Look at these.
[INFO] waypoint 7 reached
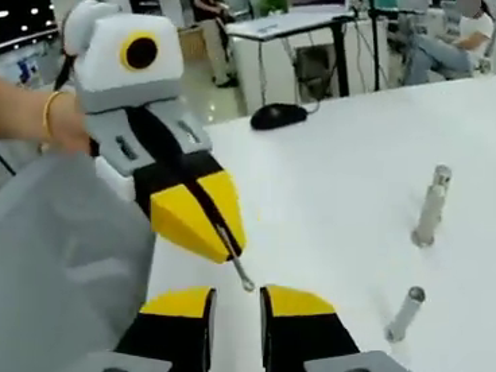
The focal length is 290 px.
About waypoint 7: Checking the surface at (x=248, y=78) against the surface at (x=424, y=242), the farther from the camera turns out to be the surface at (x=248, y=78).
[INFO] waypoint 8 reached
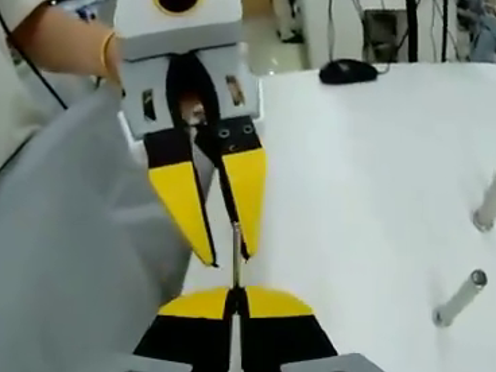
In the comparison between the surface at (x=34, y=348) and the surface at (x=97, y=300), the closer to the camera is the surface at (x=34, y=348).
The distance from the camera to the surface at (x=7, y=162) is 7 inches.
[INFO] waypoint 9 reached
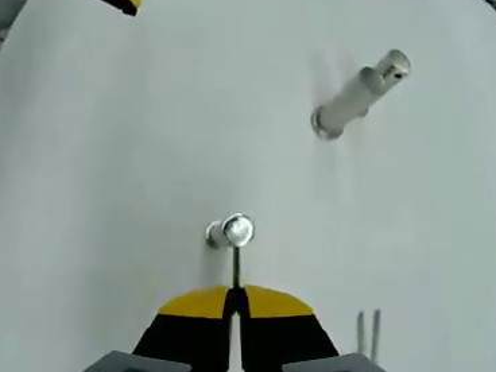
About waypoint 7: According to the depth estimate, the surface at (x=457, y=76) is 62 inches from the camera.
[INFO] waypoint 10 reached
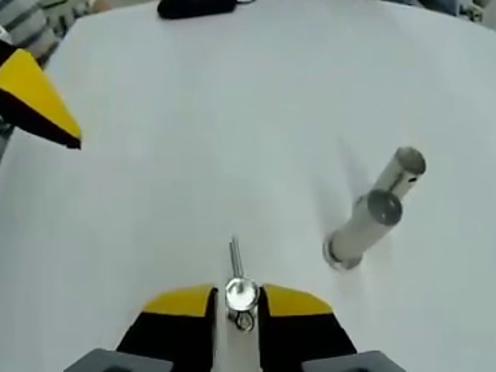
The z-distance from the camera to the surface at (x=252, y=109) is 9 inches.
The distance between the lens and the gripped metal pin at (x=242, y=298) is 4 inches.
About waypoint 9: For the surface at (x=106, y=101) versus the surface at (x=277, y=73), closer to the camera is the surface at (x=106, y=101).
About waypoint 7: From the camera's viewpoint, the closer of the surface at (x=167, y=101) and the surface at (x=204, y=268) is the surface at (x=167, y=101).
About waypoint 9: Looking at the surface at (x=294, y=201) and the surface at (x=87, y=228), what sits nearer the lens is the surface at (x=87, y=228).
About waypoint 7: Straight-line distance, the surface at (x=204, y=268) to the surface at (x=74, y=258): 5 inches.
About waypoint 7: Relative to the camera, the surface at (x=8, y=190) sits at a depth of 8 inches.
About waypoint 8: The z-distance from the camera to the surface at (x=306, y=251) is 10 inches.
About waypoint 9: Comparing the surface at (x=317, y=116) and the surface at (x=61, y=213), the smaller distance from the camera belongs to the surface at (x=61, y=213).
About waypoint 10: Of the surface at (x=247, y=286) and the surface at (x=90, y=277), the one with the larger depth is the surface at (x=90, y=277).
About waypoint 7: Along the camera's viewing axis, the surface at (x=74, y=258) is 10 inches out.
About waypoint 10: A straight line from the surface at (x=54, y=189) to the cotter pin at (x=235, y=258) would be 6 inches long.
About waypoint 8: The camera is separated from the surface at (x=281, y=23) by 128 inches.
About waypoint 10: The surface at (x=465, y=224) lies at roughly 7 inches from the camera.
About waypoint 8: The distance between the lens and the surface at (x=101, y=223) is 9 inches.
